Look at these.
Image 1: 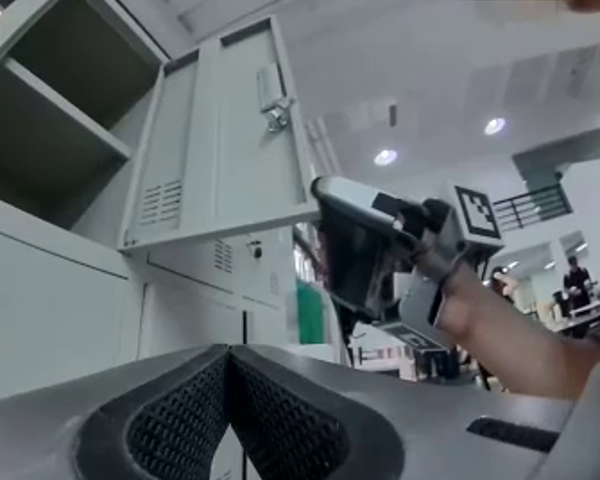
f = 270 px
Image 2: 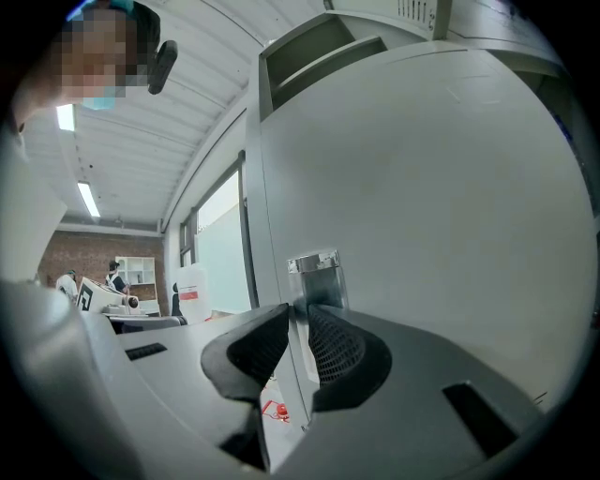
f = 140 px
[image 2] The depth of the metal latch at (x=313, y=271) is 10.2 cm.
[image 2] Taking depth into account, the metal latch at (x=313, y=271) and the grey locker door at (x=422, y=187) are 9.5 cm apart.
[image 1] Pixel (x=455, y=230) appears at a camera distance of 23.7 cm.
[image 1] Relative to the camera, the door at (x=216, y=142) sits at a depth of 34.0 cm.
